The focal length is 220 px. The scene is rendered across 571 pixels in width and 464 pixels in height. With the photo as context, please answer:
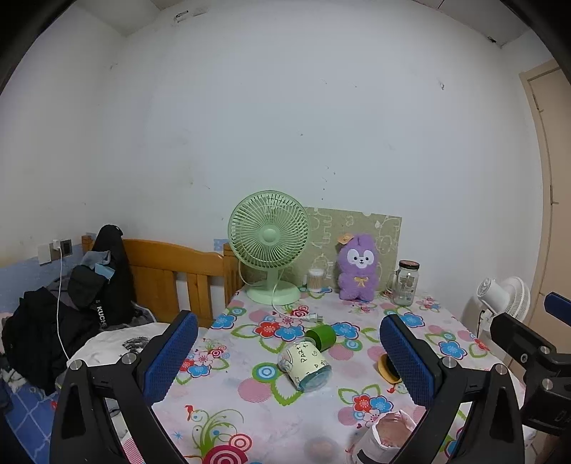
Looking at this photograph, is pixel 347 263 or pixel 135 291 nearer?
pixel 347 263

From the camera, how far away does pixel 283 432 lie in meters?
0.225

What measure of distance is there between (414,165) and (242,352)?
81.9 cm

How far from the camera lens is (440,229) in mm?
715

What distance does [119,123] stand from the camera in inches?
28.22

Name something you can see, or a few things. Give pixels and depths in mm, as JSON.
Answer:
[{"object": "small green cup", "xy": [321, 337], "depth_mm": 407}, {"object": "pale green printed cup", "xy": [307, 362], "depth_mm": 308}]

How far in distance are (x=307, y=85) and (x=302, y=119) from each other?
0.156m

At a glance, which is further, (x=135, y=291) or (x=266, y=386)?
(x=135, y=291)

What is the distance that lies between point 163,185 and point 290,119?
56.3cm

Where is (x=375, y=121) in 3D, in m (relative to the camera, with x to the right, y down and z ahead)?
(0.325, -0.471, 0.662)

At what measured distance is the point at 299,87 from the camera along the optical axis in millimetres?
657

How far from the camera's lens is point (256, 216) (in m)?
0.549

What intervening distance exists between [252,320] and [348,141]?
25.88 inches

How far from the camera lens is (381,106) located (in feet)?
2.121

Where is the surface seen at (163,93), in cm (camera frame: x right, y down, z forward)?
(-55.8, -70.1, 68.1)

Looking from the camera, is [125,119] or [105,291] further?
[125,119]

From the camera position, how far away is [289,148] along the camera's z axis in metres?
0.712

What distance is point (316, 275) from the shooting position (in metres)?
0.735
